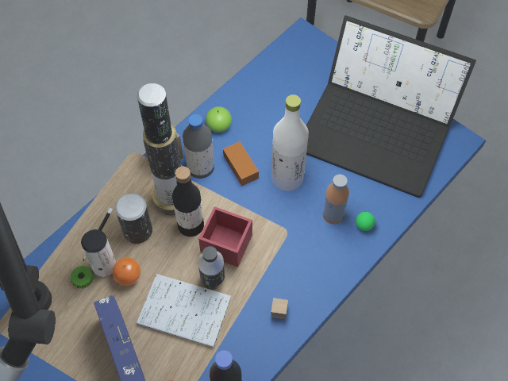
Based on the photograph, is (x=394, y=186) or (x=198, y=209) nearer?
(x=198, y=209)

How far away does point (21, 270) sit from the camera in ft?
4.033

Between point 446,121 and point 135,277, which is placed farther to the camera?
point 446,121

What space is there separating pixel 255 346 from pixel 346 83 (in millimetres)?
698

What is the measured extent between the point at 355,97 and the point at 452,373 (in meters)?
0.920

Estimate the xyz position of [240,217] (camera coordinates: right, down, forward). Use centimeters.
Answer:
(-2.8, 5.9, 165.3)

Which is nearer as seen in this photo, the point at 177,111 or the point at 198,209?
the point at 198,209

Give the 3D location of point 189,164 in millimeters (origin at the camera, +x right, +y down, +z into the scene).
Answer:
(-149, -59, 1753)

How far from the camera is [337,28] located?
2917mm

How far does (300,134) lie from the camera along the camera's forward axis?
62.93 inches

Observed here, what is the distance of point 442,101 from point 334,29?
1184mm

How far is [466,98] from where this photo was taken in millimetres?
2755

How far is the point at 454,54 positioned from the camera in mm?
1722

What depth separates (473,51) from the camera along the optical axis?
2.860 meters

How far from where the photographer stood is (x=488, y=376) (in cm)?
225.5

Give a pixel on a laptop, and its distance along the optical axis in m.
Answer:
(386, 105), 1.877 m

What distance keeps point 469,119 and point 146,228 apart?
148.6 cm

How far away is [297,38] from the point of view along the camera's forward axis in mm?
1998
